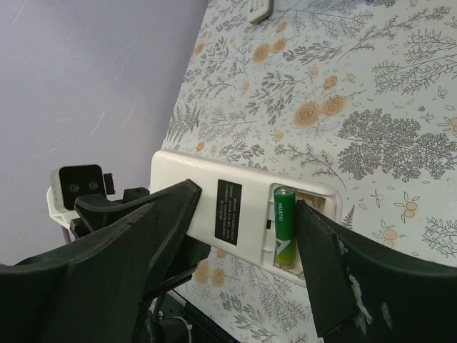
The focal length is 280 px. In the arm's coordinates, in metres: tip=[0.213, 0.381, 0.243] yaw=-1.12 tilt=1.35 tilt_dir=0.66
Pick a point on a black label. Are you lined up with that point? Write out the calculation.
Black label: at (229, 191)
Going straight down, the gripper lands at: (241, 214)
Error right in the image ≈ -0.004 m
Error up in the image ≈ 0.013 m
Image right, in the arm's axes = (cos(yaw), sin(yaw)) = (cos(-1.12), sin(-1.12)) = (0.436, -0.900)
Image up, in the arm's axes = (-sin(yaw), cos(yaw)) = (0.900, 0.436)
Move = error right × image right + error up × image up = -0.004 × (0.436, -0.900) + 0.013 × (0.900, 0.436) = (0.010, 0.009) m
Goal = tip + move = (0.213, 0.381) + (0.010, 0.009) = (0.223, 0.390) m
Distance to move = √(0.010² + 0.009²) = 0.013 m
Lined up (within 0.02 m)? 0.013 < 0.02, so yes
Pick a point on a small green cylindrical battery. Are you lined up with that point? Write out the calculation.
Small green cylindrical battery: at (283, 194)
Going straight down, the gripper lands at: (241, 214)
Error right in the image ≈ 0.031 m
Error up in the image ≈ 0.003 m
Image right, in the arm's axes = (cos(yaw), sin(yaw)) = (cos(-1.12), sin(-1.12)) = (0.436, -0.900)
Image up, in the arm's axes = (-sin(yaw), cos(yaw)) = (0.900, 0.436)
Move = error right × image right + error up × image up = 0.031 × (0.436, -0.900) + 0.003 × (0.900, 0.436) = (0.016, -0.027) m
Goal = tip + move = (0.213, 0.381) + (0.016, -0.027) = (0.229, 0.354) m
Distance to move = √(0.016² + (-0.027)²) = 0.031 m
Lined up (within 0.02 m)? 0.031 ≥ 0.02, so no
